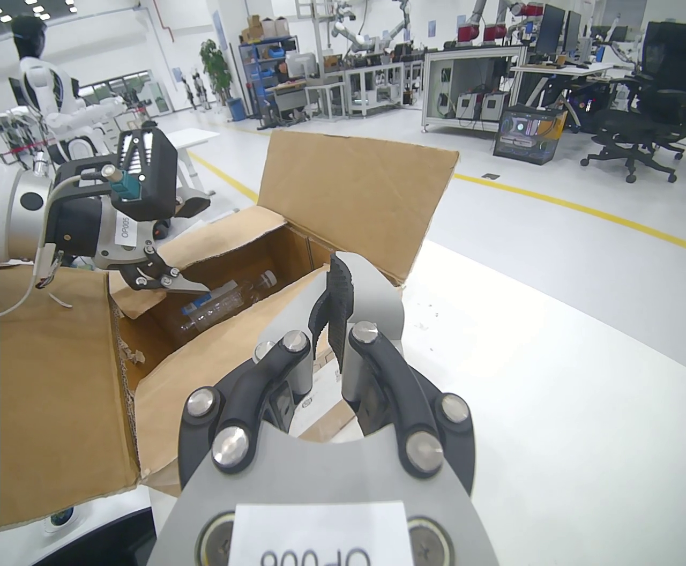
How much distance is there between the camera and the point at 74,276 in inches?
11.34

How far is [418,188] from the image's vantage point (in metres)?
0.224

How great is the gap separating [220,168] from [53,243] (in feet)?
11.545

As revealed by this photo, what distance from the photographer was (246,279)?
44.6 cm

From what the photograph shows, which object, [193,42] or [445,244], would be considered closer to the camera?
[445,244]

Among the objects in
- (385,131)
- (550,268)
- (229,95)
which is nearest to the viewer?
(550,268)

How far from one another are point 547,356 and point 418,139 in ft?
11.126

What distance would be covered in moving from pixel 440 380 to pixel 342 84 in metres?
5.167

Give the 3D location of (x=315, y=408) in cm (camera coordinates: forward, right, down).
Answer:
(24.7, -1.6, 12.6)

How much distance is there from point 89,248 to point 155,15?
7878 mm

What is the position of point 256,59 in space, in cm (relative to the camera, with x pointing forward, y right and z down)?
(439.7, -133.1, -390.1)

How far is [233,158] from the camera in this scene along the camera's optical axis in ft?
11.204

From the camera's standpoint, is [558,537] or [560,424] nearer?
[558,537]

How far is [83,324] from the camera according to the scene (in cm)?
23.3

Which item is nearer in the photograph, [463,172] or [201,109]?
[463,172]

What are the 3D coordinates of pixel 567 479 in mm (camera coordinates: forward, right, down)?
(226, 232, 197)

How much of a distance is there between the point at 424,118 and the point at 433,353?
366.7 centimetres

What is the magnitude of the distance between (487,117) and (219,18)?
15.993 ft

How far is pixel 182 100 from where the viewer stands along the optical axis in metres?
5.495

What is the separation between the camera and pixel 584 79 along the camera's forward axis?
86.42 inches

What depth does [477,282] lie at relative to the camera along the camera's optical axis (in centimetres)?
43.3

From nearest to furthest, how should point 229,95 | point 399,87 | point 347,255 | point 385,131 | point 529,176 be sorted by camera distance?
point 347,255, point 529,176, point 385,131, point 399,87, point 229,95

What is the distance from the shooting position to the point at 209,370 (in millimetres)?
206
